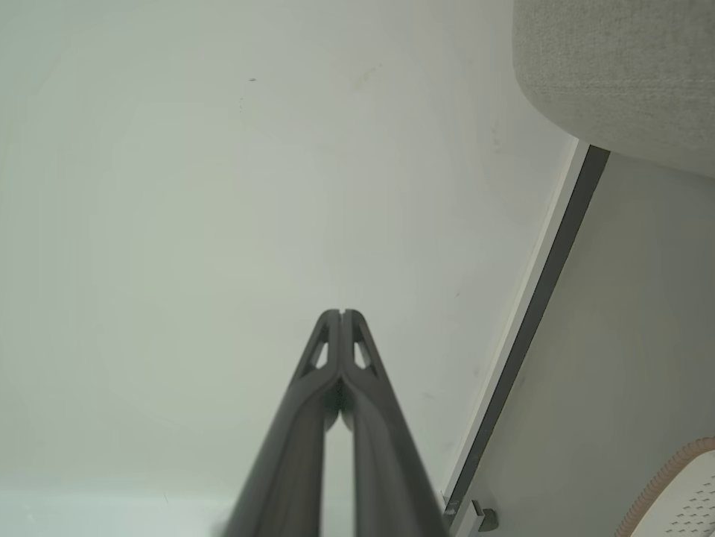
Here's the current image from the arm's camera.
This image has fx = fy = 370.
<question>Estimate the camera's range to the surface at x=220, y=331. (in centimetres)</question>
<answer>Somewhere near 72.2 cm.</answer>
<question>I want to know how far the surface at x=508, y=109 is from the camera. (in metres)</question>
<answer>0.600 m.</answer>
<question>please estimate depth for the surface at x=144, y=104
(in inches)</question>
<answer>I'd estimate 21.3 in.</answer>
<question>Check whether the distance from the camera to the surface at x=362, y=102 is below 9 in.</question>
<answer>no</answer>
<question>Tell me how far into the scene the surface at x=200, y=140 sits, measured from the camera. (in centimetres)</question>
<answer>I'd say 57.1 cm.</answer>
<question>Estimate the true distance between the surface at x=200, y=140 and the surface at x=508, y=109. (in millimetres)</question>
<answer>I get 483 mm.</answer>
